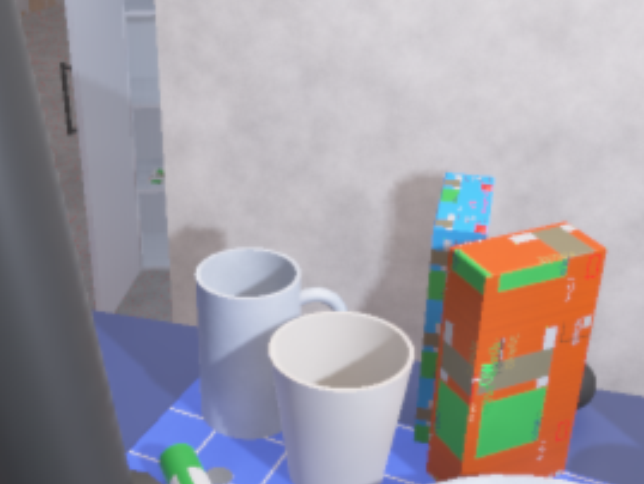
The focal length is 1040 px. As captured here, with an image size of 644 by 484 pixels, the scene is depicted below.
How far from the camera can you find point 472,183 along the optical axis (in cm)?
70.8

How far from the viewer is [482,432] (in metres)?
0.648

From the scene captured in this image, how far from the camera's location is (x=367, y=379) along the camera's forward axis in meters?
0.699

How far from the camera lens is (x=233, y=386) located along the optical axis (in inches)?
27.75

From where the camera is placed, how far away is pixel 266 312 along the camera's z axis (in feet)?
2.229

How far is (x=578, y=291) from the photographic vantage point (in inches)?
24.77

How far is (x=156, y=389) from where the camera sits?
0.777 metres

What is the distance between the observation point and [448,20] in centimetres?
99.3
